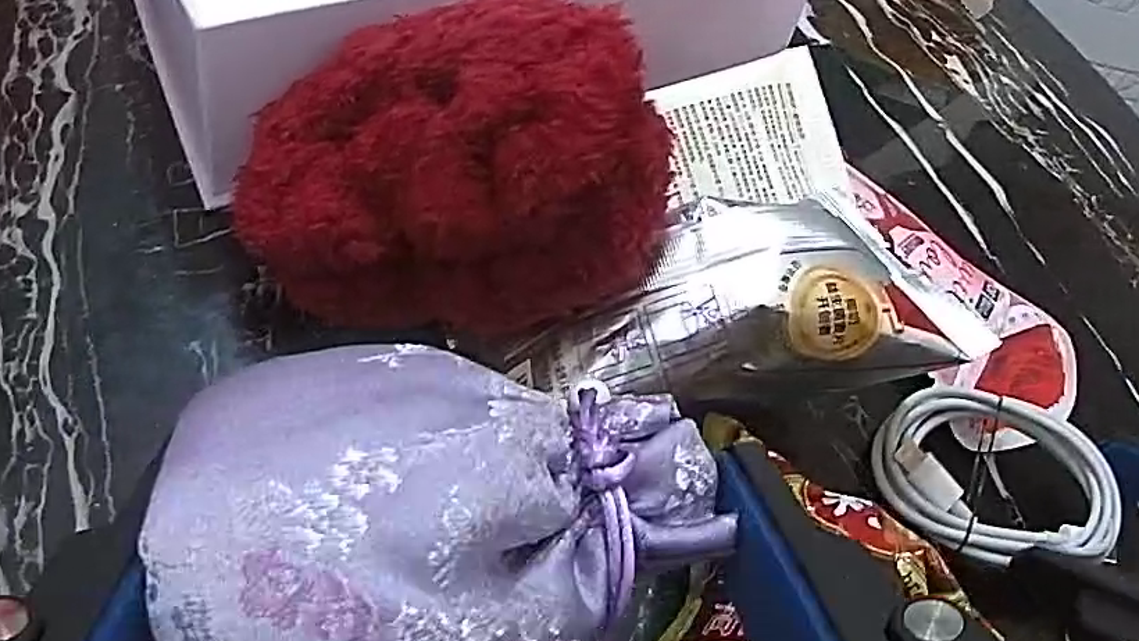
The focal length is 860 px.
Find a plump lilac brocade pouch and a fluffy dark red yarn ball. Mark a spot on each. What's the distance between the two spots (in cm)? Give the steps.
Plump lilac brocade pouch: at (393, 554), depth ≈ 8.2 cm
Fluffy dark red yarn ball: at (471, 170), depth ≈ 15.5 cm
Gap in the image plane ≈ 4.4 cm
Depth gap = 15.5 - 8.2 = 7.3 cm
Straight-line distance = √(gap in the image plane² + depth gap²) = √(4.4² + 7.3²) = 8.5 cm
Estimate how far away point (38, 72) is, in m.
0.263
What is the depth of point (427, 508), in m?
0.086
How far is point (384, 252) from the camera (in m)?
0.180
